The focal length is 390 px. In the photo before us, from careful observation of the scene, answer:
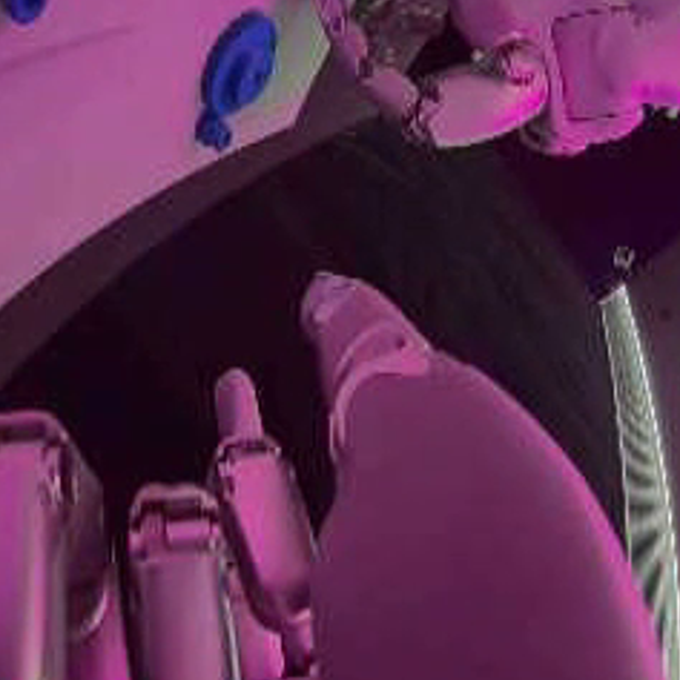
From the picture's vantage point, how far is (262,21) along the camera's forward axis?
22.3cm

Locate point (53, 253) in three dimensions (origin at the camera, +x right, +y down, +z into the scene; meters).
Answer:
(-0.164, -0.048, 0.190)

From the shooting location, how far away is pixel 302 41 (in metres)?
0.304

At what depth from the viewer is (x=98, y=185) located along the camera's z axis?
0.198m

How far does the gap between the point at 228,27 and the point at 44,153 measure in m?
0.123

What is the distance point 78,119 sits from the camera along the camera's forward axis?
0.155 meters

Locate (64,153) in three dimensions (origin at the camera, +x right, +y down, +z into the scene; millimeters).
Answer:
(-133, -80, 159)

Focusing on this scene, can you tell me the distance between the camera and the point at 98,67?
0.147m

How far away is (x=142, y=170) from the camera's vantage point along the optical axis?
0.752 ft

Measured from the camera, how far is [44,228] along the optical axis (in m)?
0.172

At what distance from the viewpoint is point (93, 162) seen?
0.182 meters

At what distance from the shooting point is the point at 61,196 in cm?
17.3

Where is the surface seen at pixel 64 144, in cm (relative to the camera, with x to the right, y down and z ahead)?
(-13.1, -8.2, 15.6)
